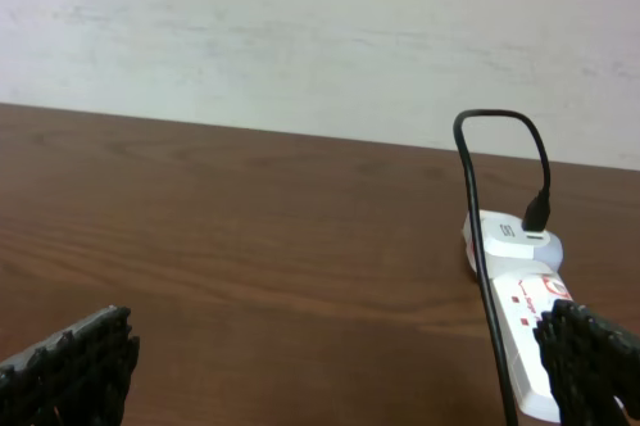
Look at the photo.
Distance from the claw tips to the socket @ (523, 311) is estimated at 258 mm.
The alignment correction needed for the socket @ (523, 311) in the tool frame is 143 mm to the right and 133 mm down.
